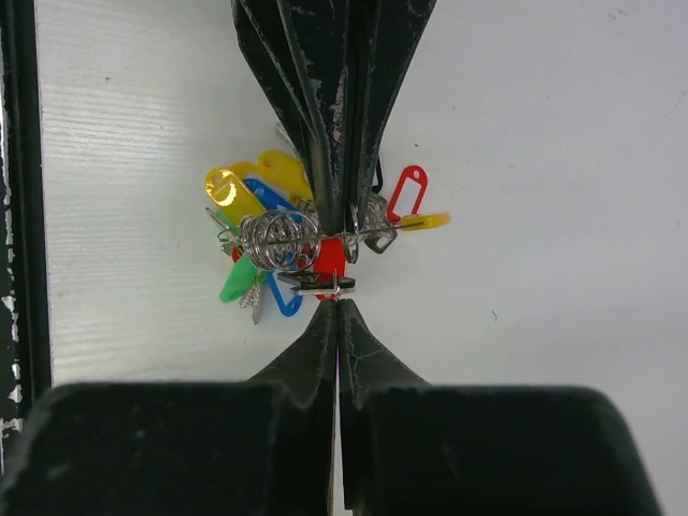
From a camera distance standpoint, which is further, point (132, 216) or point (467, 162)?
point (467, 162)

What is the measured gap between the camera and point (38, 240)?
22.4 cm

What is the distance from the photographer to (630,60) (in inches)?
15.35

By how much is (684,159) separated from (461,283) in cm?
29.7

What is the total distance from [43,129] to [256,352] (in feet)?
0.569

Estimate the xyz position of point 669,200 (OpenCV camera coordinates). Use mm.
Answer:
(325, -59, 415)

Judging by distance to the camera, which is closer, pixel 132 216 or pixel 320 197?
pixel 320 197

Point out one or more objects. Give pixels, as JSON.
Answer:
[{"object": "keyring", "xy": [282, 239]}]

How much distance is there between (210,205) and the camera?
0.256 metres

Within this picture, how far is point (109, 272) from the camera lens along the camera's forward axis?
23.7 cm

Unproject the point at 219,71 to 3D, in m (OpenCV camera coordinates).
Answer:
(-0.076, -0.116, 0.256)

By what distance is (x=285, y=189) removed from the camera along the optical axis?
27.1cm

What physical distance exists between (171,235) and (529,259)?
0.912 ft

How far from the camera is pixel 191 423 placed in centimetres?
3.2

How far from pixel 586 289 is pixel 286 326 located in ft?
0.905

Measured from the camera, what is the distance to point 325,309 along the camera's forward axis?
132mm

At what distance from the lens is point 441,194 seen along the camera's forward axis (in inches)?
12.49

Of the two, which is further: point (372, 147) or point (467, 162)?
point (467, 162)
